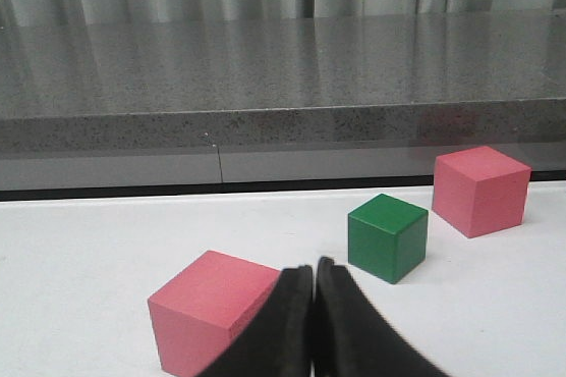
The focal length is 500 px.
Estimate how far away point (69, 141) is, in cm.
53.0
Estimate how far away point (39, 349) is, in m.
0.36
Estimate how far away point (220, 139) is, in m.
0.53
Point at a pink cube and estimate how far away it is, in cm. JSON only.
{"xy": [480, 184], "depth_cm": 44.1}
